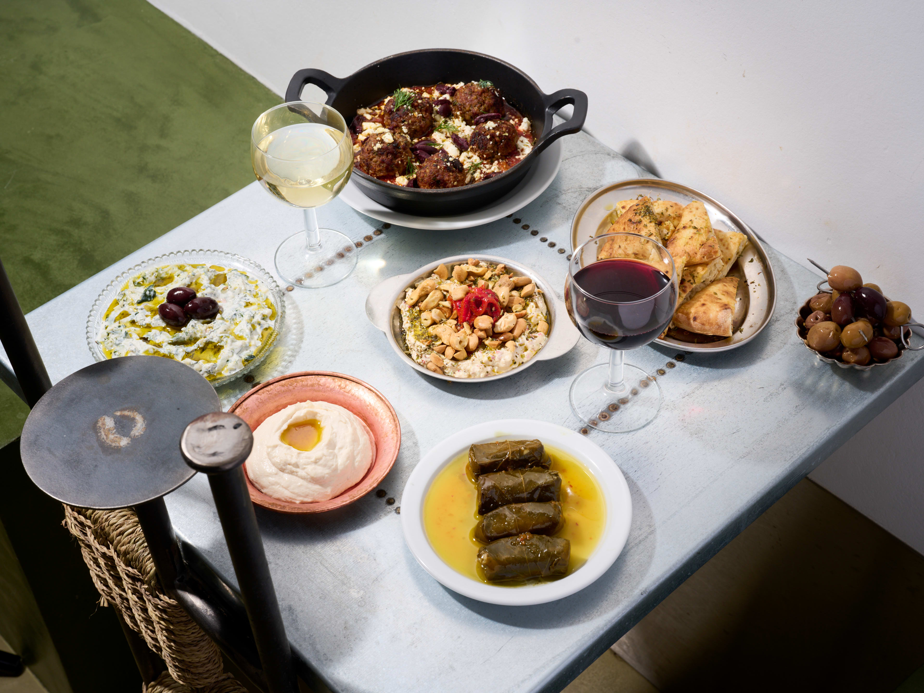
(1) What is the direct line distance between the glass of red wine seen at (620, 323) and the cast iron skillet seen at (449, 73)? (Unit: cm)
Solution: 38.1
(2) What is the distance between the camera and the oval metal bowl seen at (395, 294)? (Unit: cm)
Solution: 92.3
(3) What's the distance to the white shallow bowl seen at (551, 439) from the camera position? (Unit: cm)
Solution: 84.1
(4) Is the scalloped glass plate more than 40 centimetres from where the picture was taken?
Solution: Yep
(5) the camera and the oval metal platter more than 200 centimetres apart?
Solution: Nope
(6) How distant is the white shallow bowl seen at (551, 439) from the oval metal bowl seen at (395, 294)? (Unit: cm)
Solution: 17.4
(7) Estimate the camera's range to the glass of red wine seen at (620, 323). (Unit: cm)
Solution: 80.3
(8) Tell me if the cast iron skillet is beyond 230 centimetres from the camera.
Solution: Nope
